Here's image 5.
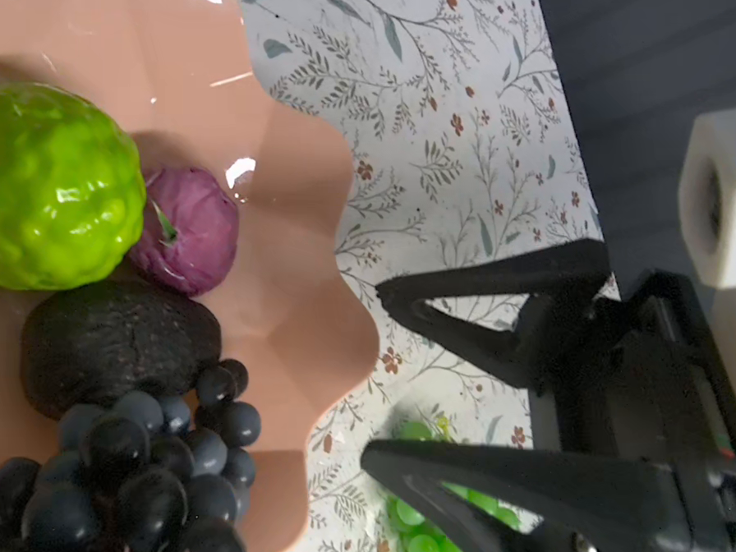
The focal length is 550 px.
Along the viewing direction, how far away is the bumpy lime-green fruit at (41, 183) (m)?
Maybe 0.166 m.

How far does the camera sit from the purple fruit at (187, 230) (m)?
About 0.225 m.

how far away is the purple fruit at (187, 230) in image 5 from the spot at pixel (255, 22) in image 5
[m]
Close to 0.180 m.

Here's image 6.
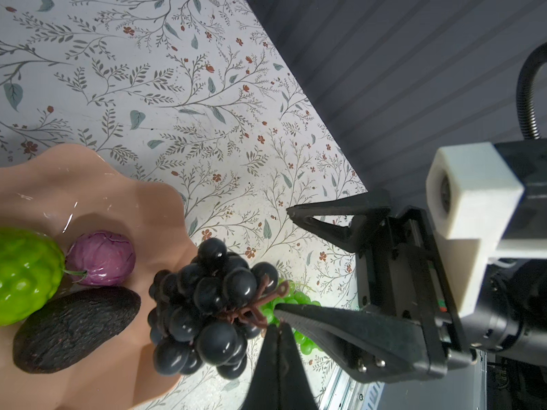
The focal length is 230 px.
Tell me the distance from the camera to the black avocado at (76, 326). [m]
Looks like 0.201 m.

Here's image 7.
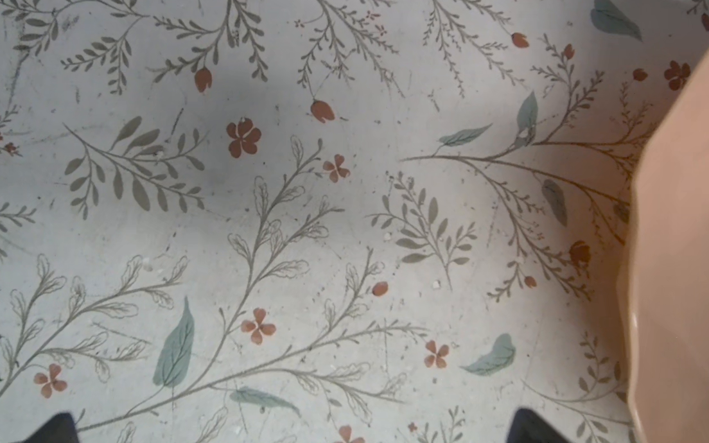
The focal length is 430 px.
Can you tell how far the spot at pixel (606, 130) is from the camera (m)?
Estimated at 0.243 m.

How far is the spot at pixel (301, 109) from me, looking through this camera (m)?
Roughly 0.199 m from the viewpoint.

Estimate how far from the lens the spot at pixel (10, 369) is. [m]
It's 0.162 m away.

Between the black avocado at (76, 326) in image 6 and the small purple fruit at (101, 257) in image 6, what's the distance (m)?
My estimate is 0.056 m.

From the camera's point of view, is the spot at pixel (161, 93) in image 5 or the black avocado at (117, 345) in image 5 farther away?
The spot at pixel (161, 93) in image 5 is further away.

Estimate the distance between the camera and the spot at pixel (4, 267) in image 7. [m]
Around 0.162 m.

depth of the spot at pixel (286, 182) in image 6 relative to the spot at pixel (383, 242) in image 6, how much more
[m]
My estimate is 0.272 m.

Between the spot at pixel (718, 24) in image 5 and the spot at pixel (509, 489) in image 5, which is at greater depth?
The spot at pixel (718, 24) in image 5, it's more distant.

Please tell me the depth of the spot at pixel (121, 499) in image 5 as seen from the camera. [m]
About 0.116 m.

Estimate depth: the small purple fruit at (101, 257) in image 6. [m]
Maybe 0.221 m.

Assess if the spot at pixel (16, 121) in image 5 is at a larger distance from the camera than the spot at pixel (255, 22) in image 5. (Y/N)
N

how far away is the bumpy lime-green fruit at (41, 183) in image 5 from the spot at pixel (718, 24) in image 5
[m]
About 0.659 m apart.

